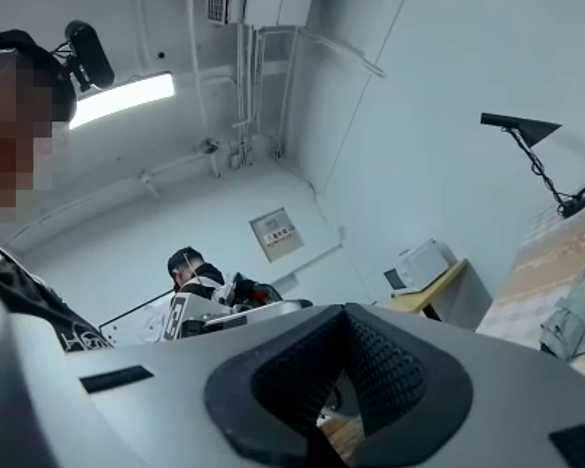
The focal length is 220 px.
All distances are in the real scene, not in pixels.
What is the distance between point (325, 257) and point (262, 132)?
5.771ft

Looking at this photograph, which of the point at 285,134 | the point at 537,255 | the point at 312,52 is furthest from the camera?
the point at 285,134

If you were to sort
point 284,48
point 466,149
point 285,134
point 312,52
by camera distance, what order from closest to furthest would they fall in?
point 466,149 < point 312,52 < point 284,48 < point 285,134

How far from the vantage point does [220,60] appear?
1.81 meters

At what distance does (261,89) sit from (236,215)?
145.4cm

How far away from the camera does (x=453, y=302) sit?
4.708ft

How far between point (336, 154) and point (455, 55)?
1409mm

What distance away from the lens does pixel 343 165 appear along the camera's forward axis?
200.6 cm

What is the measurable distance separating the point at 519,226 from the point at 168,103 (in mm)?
3059

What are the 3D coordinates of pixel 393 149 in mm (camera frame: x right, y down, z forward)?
(713, -603, 1377)

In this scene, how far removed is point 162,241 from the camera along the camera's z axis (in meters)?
2.44

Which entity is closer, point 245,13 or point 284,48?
point 245,13

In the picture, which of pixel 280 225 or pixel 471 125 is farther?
pixel 280 225

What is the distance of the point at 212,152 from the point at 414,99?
1973 millimetres

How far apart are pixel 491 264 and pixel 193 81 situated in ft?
9.62

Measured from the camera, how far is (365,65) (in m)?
1.19

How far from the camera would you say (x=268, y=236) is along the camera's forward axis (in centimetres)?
260.2

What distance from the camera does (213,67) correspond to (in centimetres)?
175.2

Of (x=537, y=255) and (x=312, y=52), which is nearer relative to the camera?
(x=537, y=255)

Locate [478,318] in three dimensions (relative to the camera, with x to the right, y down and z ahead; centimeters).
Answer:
(137.3, 71.8, 127.7)

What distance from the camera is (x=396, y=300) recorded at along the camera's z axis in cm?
148.3

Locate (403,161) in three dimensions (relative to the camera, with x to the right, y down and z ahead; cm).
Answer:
(77.1, -50.5, 134.3)

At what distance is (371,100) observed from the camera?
4.402 ft
